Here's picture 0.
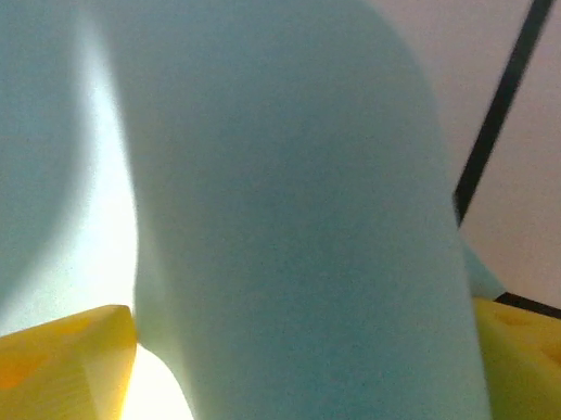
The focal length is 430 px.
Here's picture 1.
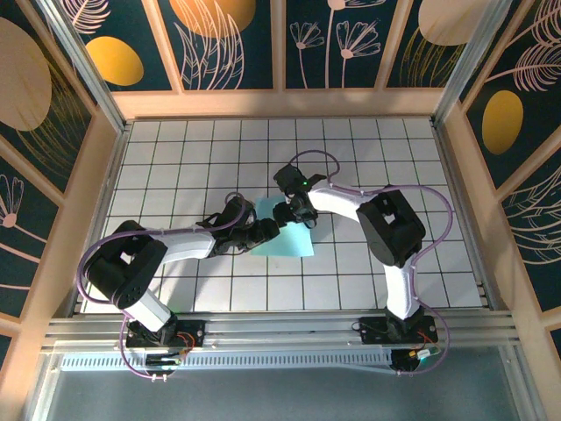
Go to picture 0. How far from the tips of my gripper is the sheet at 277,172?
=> 1.3 inches
